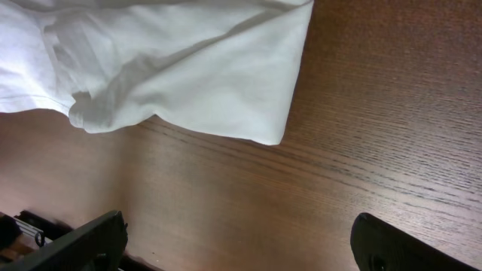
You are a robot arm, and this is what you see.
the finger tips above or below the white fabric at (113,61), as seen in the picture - below
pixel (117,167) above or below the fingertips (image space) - above
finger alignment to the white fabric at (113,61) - 12.0 centimetres to the left / 3.9 centimetres up
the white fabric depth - 23.0 centimetres
